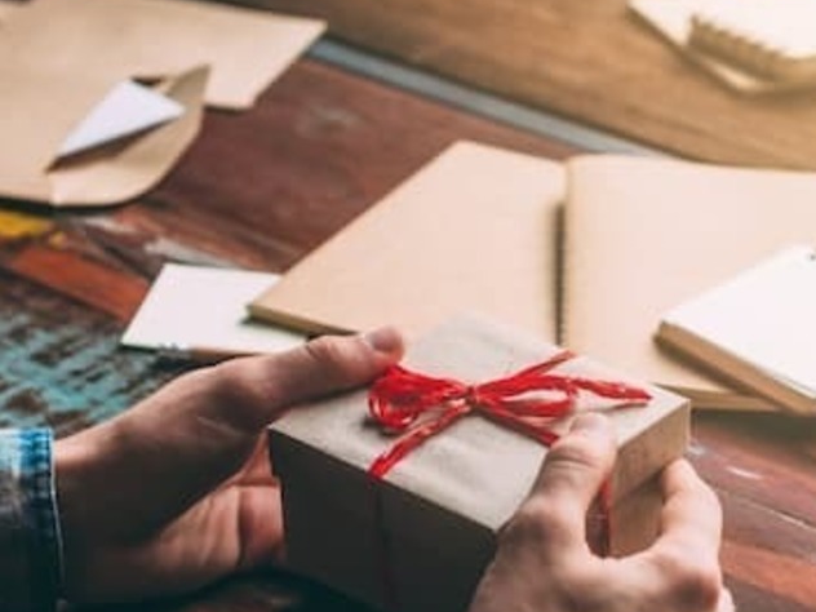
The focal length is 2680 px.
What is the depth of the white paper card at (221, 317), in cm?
125.8
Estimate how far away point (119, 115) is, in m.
1.44
